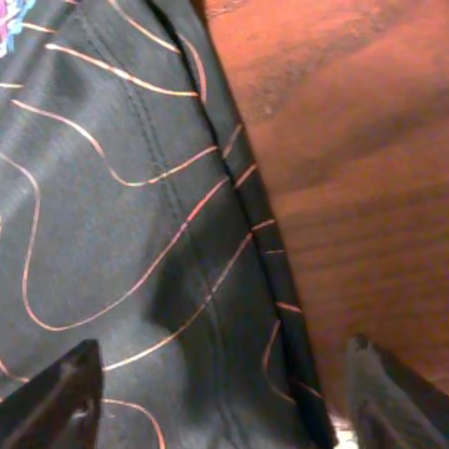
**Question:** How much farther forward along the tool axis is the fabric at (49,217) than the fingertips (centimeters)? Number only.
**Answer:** 4.5

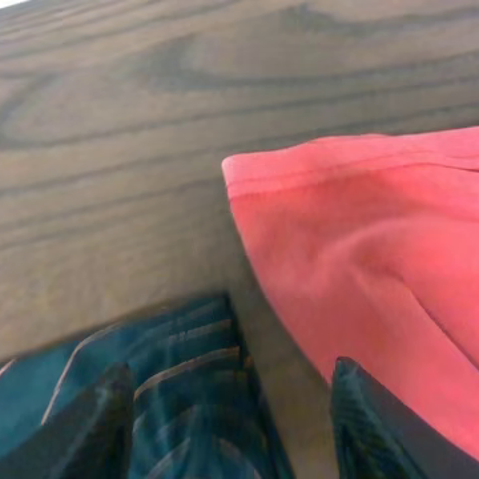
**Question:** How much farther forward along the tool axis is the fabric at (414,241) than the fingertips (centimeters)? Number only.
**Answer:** 7.4

